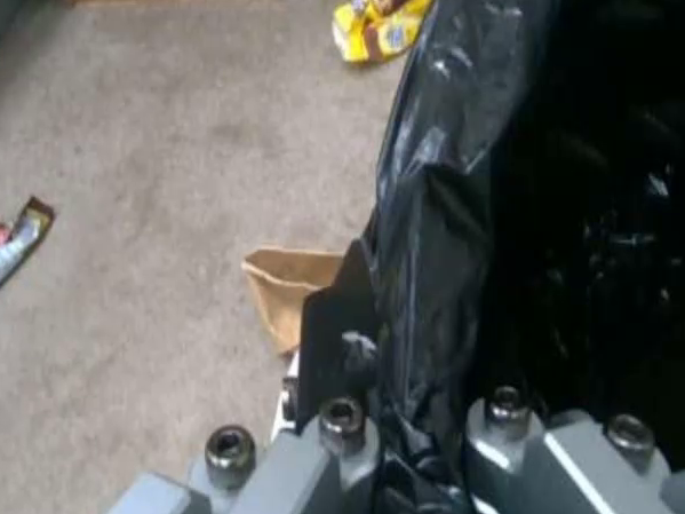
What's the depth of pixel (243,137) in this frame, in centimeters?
approx. 70.6 centimeters
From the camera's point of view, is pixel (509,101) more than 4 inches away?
yes
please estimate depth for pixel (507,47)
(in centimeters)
approx. 12.4 centimeters
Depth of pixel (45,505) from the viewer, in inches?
approx. 18.7 inches
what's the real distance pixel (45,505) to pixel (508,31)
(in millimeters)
approx. 503 millimeters
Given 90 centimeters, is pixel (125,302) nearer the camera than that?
yes
